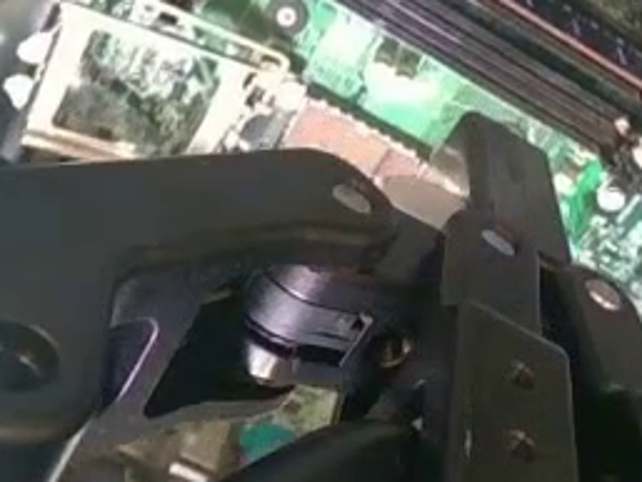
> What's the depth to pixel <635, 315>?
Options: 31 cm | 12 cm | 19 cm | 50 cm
12 cm
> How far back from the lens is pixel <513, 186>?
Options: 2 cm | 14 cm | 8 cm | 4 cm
14 cm
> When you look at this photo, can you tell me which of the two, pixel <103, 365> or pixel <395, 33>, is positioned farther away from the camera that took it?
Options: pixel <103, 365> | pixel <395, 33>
pixel <395, 33>
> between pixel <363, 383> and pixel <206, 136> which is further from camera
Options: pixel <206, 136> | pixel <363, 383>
pixel <206, 136>
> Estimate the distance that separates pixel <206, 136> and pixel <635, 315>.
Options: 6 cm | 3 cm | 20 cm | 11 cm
20 cm
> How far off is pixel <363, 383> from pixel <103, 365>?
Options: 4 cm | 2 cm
4 cm
